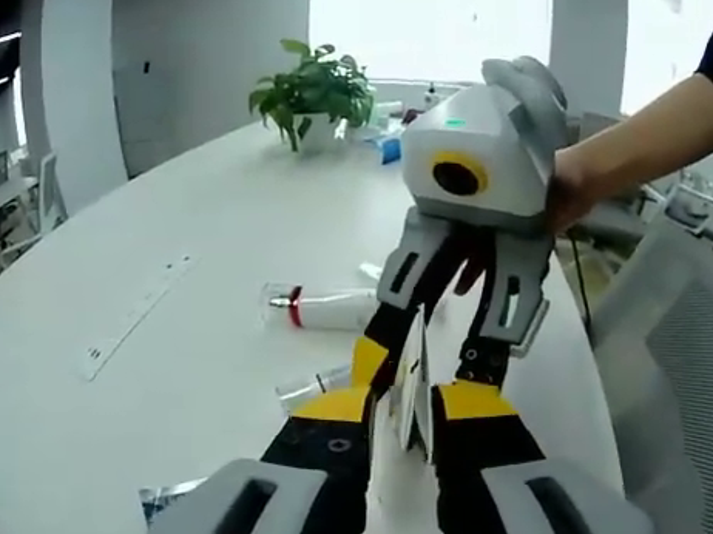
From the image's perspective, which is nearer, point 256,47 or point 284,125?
point 284,125

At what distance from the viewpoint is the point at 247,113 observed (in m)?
2.45

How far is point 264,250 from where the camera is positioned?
508 millimetres

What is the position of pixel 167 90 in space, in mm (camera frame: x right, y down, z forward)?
(-1911, -1634, 2450)

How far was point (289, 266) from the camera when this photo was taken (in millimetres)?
474

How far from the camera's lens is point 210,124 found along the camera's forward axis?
2.57 metres

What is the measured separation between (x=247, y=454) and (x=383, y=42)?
2.48 m

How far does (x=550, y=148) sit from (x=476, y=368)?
11.2cm

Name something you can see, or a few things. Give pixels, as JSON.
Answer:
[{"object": "mesh chair", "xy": [712, 391]}, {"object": "thin white sheet", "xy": [412, 385]}]

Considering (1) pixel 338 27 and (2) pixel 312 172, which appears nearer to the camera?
(2) pixel 312 172

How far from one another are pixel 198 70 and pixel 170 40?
517mm

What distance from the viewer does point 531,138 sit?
122mm

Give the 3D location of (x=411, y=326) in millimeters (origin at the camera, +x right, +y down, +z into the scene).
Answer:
(29, 32, 172)

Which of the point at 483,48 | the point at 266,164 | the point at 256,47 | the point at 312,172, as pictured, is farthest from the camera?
the point at 256,47

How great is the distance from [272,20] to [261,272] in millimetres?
2500

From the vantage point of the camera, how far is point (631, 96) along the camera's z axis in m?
1.56

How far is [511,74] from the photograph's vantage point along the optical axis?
122 millimetres

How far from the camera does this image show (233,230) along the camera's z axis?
563 millimetres
